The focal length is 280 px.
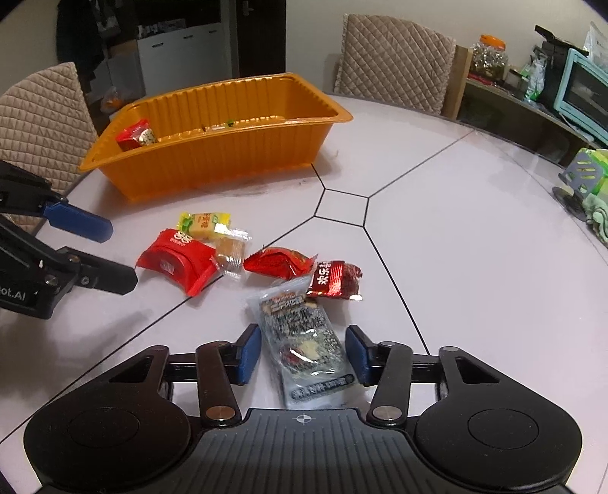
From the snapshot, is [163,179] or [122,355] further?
[163,179]

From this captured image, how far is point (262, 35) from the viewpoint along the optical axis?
2.23m

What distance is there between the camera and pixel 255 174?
296 millimetres

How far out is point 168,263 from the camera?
19.0cm

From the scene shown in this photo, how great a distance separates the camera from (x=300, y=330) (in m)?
0.15

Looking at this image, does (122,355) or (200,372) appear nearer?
(200,372)

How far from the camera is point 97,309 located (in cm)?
18.2

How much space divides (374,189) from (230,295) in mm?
184

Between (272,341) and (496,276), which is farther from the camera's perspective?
(496,276)

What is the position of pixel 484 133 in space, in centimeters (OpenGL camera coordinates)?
(37.4, 26.7, -45.5)

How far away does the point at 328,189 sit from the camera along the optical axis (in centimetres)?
28.1

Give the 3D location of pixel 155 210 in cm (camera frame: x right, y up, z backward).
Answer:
(-15.0, 5.3, -25.8)

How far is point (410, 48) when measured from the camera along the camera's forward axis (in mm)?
779

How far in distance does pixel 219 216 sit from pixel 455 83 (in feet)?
3.22

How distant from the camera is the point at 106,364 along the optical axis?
15.4 cm

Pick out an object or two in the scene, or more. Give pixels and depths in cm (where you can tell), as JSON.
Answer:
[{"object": "clear grey pouch", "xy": [304, 334]}, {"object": "dark red wrapper", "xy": [334, 279], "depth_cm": 17.8}]

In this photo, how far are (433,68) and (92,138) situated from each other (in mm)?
1232

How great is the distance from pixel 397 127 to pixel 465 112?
0.96m
